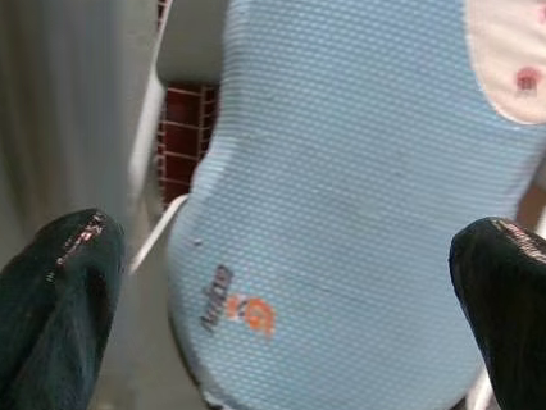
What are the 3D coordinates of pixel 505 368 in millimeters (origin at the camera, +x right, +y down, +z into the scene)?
(38, 27, 85)

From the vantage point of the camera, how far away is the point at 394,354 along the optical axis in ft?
1.440

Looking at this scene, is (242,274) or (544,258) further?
(242,274)

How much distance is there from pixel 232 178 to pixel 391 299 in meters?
0.168

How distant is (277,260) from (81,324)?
362 millimetres

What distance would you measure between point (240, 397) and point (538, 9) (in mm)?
388

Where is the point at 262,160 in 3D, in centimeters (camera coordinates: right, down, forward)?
(-0.9, -3.7, 43.5)

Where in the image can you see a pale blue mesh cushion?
[364,188]

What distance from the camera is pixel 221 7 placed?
0.481 meters

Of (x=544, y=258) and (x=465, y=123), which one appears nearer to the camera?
(x=544, y=258)

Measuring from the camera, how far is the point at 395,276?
438mm

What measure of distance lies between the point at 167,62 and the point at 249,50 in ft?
0.394

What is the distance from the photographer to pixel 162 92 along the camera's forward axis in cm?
52.7

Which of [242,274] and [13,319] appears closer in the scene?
[13,319]

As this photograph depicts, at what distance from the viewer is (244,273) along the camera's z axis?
43.6 centimetres

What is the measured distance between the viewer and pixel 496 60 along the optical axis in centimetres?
40.8

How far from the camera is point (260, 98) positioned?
43.0cm

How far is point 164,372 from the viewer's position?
1.569ft
